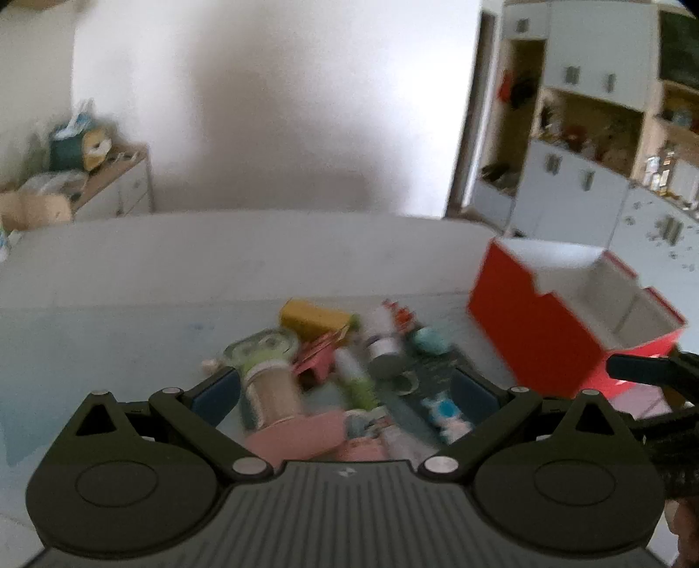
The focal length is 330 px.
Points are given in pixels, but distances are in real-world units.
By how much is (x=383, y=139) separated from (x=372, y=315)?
1042 millimetres

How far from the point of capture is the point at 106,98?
763 millimetres

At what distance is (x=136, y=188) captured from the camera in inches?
37.06

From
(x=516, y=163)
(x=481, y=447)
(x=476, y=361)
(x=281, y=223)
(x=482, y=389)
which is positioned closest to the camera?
(x=481, y=447)

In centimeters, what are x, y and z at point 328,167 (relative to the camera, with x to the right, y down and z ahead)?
(-7.2, -49.8, 119.3)

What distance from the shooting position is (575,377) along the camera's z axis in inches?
9.94

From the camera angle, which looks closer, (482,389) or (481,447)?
(481,447)

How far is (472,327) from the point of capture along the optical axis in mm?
435

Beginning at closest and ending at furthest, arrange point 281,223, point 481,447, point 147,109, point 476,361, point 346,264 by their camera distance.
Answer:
point 481,447
point 476,361
point 346,264
point 281,223
point 147,109

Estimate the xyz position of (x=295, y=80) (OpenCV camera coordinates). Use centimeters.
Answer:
(-17.7, -75.2, 95.9)

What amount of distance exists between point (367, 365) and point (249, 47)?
1.094 metres

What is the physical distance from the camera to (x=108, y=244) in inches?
19.53

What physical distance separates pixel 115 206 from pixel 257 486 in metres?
1.072

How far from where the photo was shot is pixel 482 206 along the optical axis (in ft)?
8.338

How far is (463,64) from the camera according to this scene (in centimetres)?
106.1

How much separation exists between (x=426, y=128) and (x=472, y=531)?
1.408 m

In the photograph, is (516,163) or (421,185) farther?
(516,163)

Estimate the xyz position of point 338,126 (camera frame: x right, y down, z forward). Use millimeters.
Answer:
(-33, -635, 1109)

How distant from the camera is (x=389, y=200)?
1357mm

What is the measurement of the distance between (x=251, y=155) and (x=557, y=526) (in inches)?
48.75

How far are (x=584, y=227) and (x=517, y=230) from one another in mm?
600

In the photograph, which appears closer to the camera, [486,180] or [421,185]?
[421,185]

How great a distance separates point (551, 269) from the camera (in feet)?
1.564
